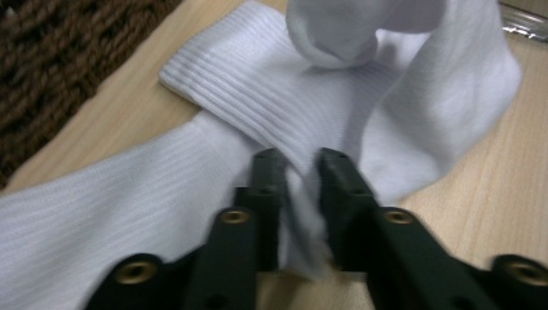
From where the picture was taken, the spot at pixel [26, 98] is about 10.5 cm away.
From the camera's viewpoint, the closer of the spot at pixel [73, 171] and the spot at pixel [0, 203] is the spot at pixel [0, 203].
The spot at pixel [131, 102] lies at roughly 13.2 cm from the camera.
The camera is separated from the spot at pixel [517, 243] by 11.1 cm.
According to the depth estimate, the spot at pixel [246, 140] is 10.3 cm from the camera.
